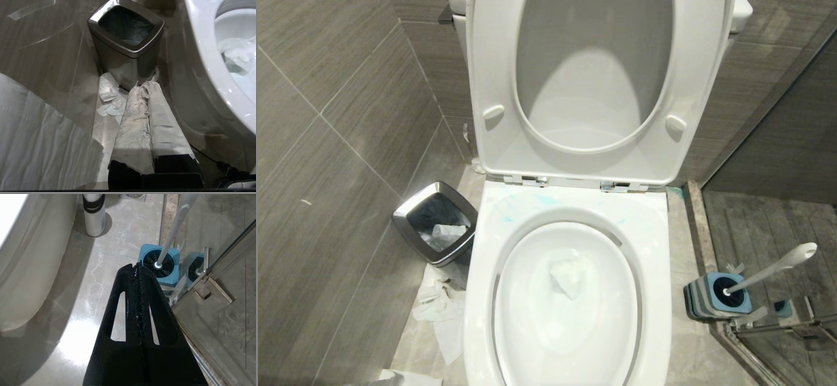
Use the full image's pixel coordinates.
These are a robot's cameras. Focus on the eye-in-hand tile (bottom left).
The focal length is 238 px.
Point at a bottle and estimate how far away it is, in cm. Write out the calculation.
Location: (93, 196)
Edge pixels: (82, 197), (105, 196)
Apparent size = √((105 - 82)² + (197 - 196)²) = 23 px
Real size ≈ 6.4 cm
Depth = focal length × real size / apparent size = 238 × 6.4 / 23 = 66.2 cm
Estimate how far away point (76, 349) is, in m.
0.659
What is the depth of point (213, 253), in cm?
40.7
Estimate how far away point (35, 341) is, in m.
0.665
